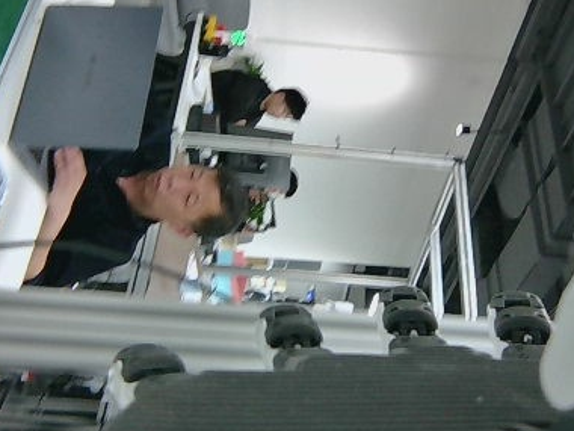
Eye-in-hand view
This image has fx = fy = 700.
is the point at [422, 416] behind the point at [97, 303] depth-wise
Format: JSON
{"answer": false}
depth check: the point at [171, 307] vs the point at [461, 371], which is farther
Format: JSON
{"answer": "point at [171, 307]"}
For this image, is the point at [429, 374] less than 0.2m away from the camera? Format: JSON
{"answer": true}
